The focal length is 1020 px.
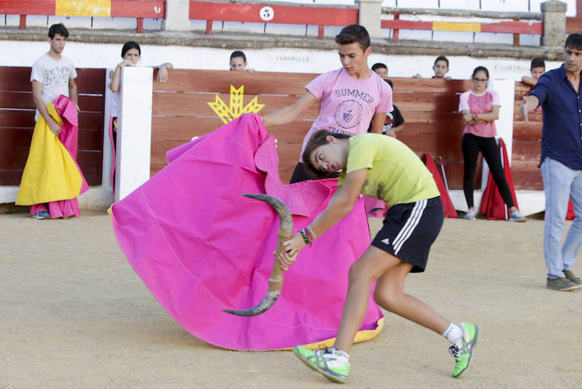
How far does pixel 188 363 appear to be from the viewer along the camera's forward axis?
150 inches

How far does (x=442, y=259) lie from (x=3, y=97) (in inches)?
174

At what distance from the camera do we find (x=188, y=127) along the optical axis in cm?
938

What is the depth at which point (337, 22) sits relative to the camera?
52.9 feet

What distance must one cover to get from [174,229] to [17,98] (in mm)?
5372

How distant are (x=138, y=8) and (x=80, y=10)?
875 mm

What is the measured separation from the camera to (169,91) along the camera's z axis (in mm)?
9363

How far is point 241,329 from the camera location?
13.8 ft

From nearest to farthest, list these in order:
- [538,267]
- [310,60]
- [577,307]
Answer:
[577,307], [538,267], [310,60]

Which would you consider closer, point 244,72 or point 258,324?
point 258,324

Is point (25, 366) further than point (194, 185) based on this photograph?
No

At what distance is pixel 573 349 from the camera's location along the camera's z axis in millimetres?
4316

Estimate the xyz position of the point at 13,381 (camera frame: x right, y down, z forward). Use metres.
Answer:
(-0.92, 0.62, 3.42)

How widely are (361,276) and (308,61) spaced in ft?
38.7

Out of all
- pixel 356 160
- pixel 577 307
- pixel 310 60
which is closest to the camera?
pixel 356 160

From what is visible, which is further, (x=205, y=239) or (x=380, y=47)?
(x=380, y=47)

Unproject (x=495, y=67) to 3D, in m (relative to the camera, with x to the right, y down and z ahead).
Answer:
(3.26, -2.01, 16.21)

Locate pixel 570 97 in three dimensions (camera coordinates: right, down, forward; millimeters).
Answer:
(1589, -551, 5793)

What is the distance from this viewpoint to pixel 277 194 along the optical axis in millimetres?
4402

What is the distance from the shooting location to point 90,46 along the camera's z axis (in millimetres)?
14758

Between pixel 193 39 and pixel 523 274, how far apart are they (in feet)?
31.0

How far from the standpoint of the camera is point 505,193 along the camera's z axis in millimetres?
9501

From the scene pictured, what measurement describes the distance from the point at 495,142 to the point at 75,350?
6.38 metres
